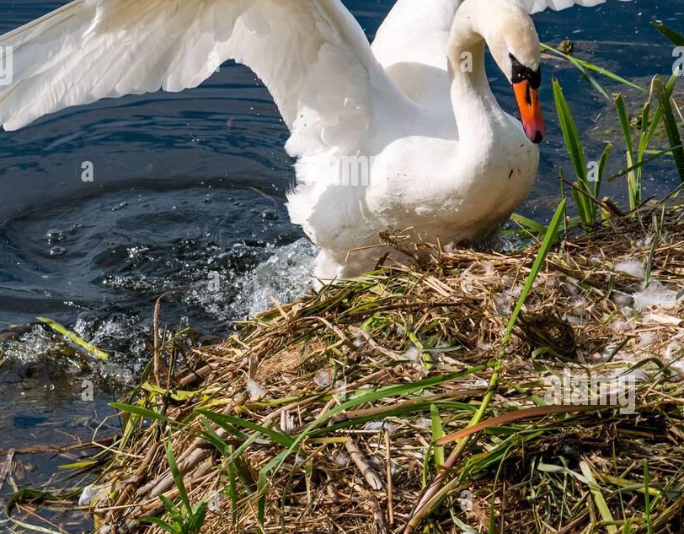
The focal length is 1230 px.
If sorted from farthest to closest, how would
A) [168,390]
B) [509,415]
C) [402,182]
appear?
[402,182] > [168,390] > [509,415]

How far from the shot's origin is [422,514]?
13.3ft

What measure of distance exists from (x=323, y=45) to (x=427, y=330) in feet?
6.58

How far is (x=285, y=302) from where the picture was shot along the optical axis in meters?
7.00

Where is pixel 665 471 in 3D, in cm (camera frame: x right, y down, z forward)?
(107, 67, 412)

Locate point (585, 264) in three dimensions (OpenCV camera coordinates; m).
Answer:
(1.03, -0.01, 5.20)

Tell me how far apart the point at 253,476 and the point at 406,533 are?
0.61 meters

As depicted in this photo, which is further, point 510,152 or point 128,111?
point 128,111

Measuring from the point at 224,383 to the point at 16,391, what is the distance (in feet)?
5.50

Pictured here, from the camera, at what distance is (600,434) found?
420 centimetres

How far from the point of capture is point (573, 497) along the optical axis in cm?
406

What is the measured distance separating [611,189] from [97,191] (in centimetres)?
341

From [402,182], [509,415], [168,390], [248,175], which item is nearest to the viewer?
[509,415]

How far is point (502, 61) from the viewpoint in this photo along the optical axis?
5.43m

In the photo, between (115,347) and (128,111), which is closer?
(115,347)

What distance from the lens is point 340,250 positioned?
656 cm

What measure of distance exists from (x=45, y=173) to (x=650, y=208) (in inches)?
178

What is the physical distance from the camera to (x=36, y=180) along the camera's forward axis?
27.3ft

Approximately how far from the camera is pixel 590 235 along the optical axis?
5.63 m

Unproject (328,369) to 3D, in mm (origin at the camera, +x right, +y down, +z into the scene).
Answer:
(-53, 388, 4729)

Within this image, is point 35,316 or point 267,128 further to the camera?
point 267,128

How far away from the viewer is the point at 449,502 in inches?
162

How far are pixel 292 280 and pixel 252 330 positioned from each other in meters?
1.58
